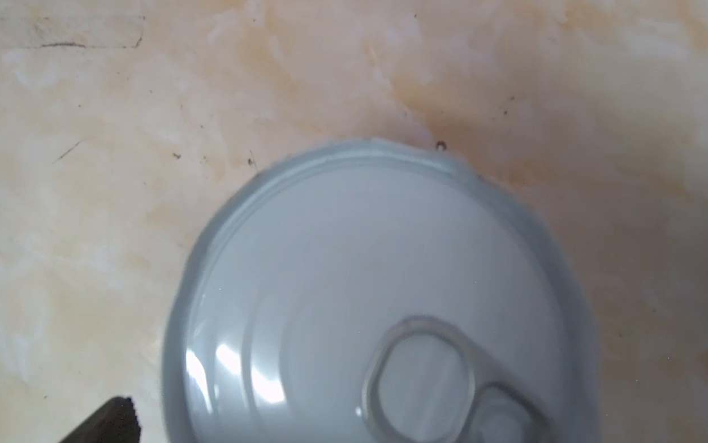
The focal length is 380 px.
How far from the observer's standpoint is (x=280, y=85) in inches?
5.21

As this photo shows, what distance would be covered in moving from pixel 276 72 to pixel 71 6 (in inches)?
3.43

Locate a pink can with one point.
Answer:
(376, 313)

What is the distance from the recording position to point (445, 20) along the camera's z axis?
134 millimetres

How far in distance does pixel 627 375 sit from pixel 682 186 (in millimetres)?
58

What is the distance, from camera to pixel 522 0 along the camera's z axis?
0.440ft

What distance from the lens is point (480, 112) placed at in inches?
5.21

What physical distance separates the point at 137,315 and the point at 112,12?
0.108 meters

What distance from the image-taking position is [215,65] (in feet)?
0.435

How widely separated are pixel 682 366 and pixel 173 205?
0.169 metres

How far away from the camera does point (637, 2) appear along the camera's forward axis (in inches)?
5.29

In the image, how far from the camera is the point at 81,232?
0.130 metres

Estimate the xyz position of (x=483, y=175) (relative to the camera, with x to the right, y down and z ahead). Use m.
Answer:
(0.042, -0.015, 0.131)

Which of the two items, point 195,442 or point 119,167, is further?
point 119,167

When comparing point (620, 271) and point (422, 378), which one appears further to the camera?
point (620, 271)

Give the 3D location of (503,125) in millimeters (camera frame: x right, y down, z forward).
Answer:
(50, -31, 132)

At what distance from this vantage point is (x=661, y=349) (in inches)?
5.07
